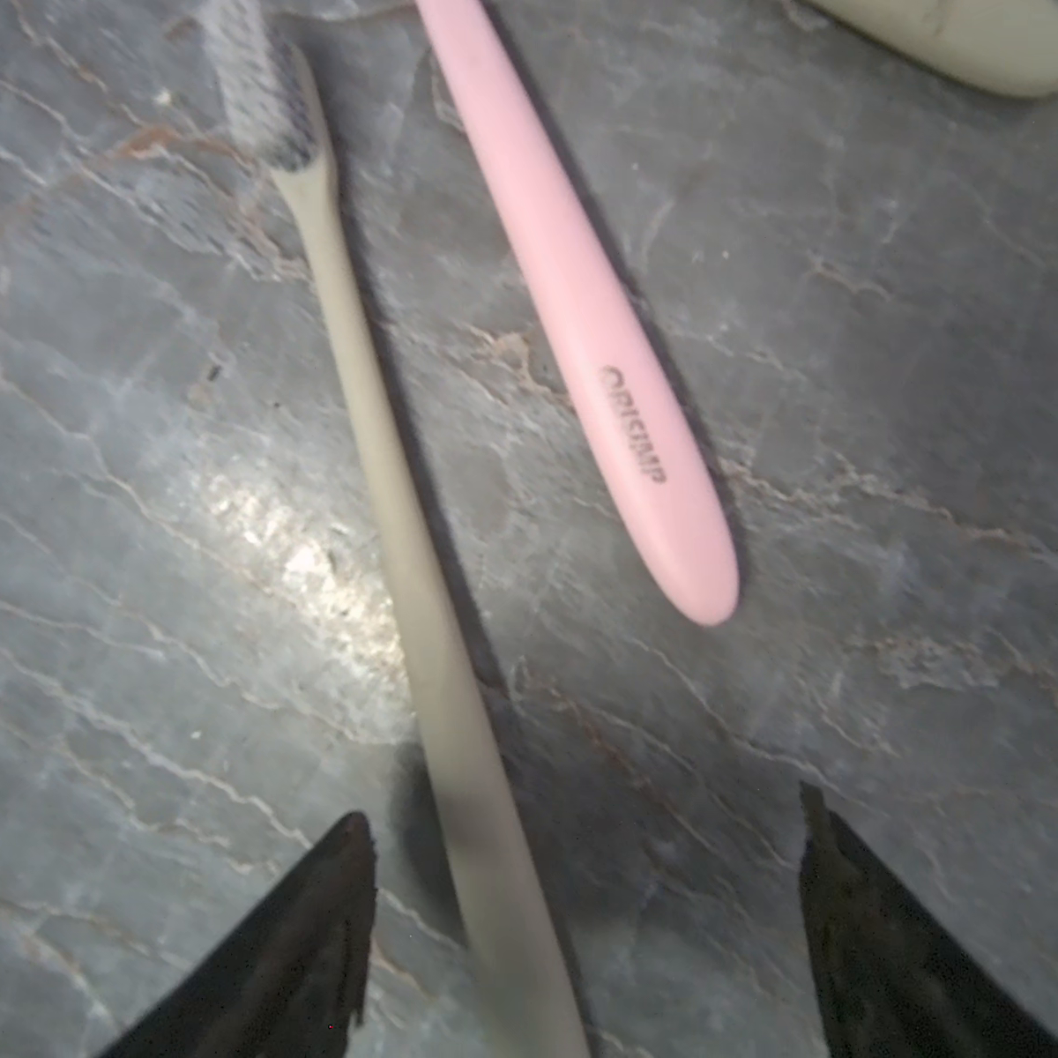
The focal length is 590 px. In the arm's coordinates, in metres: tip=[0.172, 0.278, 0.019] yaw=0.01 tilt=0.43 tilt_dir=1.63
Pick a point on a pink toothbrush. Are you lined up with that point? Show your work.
Pink toothbrush: at (578, 301)
Spot straight below the gripper: (589, 822)
Gap right in the image ≈ -0.001 m
Gap up in the image ≈ 0.081 m
Image right, in the arm's axes = (cos(yaw), sin(yaw)) = (cos(0.01), sin(0.01)) = (1.000, 0.010)
Image up, in the arm's axes = (-sin(yaw), cos(yaw)) = (-0.010, 1.000)
Move = gap right · image right + gap up · image up = -0.001 · (1.000, 0.010) + 0.081 · (-0.010, 1.000) = (-0.002, 0.081) m
Goal = tip + move = (0.172, 0.278) + (-0.002, 0.081) = (0.170, 0.359) m
Length of the move = √((-0.002)² + 0.081²) = 0.081 m
Lined up (within 0.02 m)? 0.081 ≥ 0.02, so no
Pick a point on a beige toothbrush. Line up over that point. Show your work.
Beige toothbrush: at (376, 476)
Spot straight below the gripper: (589, 822)
Gap right in the image ≈ -0.035 m
Gap up in the image ≈ 0.056 m
Image right, in the arm's axes = (cos(yaw), sin(yaw)) = (cos(0.01), sin(0.01)) = (1.000, 0.010)
Image up, in the arm's axes = (-sin(yaw), cos(yaw)) = (-0.010, 1.000)
Move = gap right · image right + gap up · image up = -0.035 · (1.000, 0.010) + 0.056 · (-0.010, 1.000) = (-0.036, 0.056) m
Goal = tip + move = (0.172, 0.278) + (-0.036, 0.056) = (0.136, 0.334) m
Length of the move = √((-0.036)² + 0.056²) = 0.067 m
Already lined up (within 0.02 m)? 0.067 ≥ 0.02, so no
